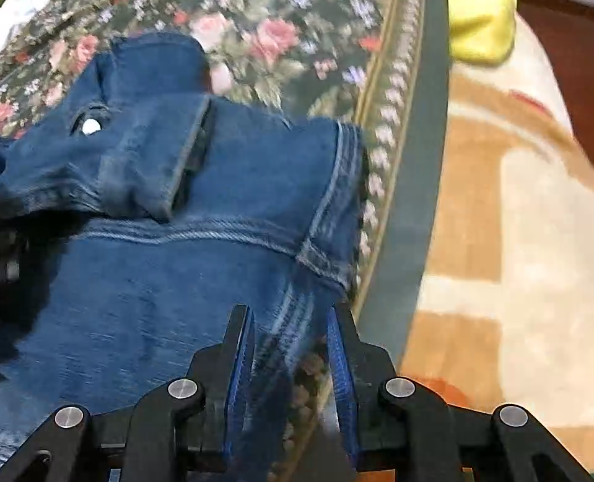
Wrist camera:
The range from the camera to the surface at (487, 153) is 21.6 centimetres.
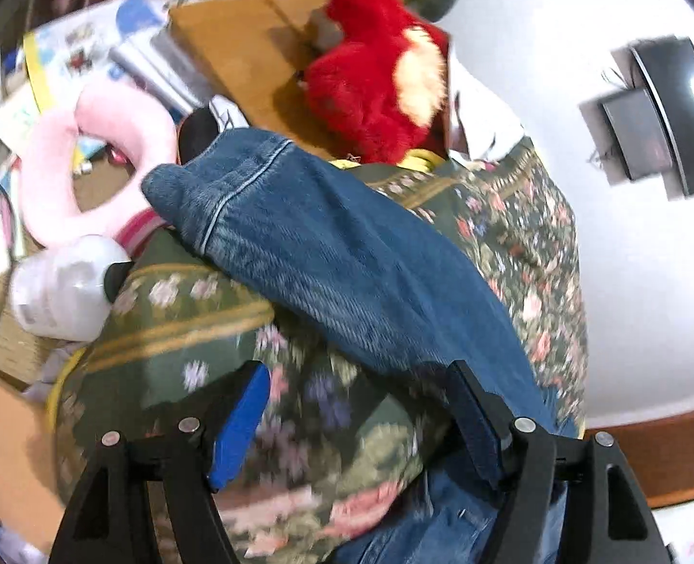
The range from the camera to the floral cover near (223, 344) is 10.1 centimetres.
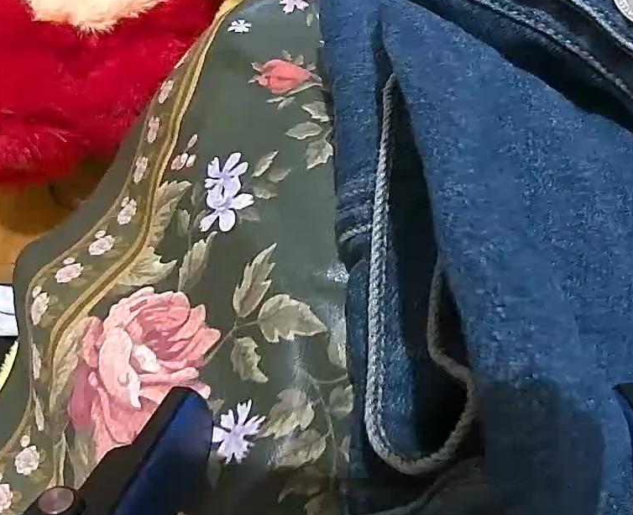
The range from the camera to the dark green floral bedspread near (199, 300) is 14.8 centimetres.
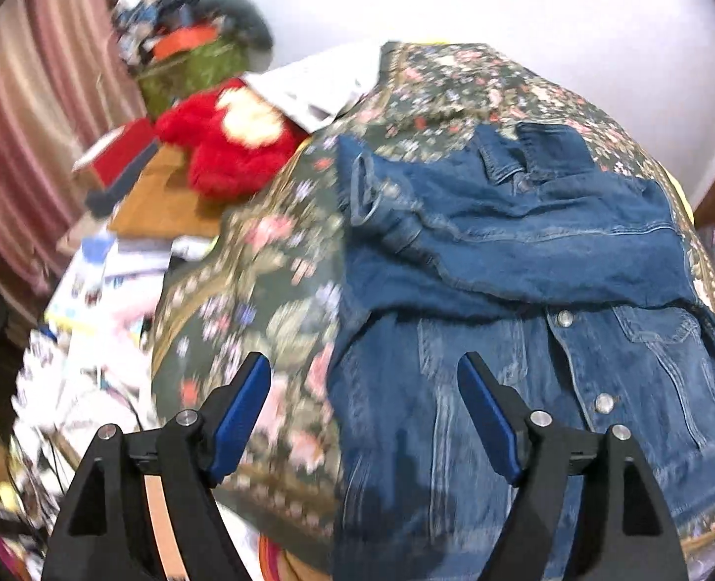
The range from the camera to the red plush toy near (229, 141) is 38.5 centimetres.
